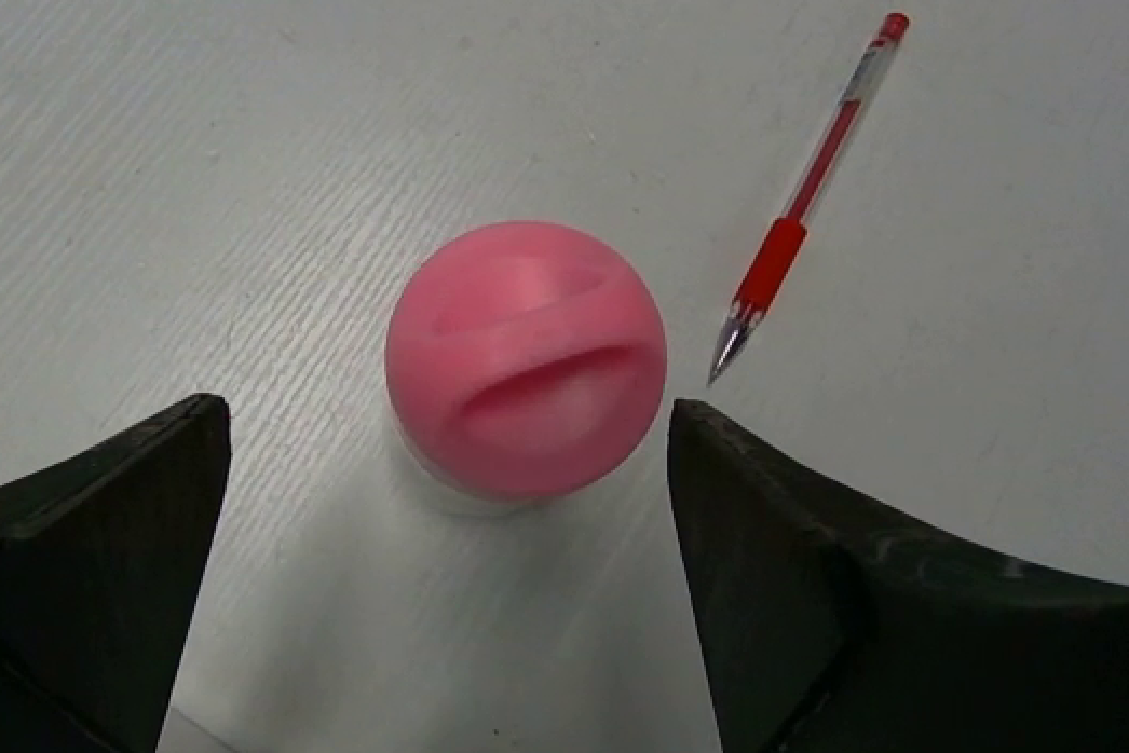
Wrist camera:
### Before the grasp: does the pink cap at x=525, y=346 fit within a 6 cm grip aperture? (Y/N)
Y

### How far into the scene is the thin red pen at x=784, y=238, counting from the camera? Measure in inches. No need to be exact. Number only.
10

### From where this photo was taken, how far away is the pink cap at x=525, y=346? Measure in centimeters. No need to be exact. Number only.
11

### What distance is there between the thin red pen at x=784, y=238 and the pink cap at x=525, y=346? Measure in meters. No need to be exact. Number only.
0.17

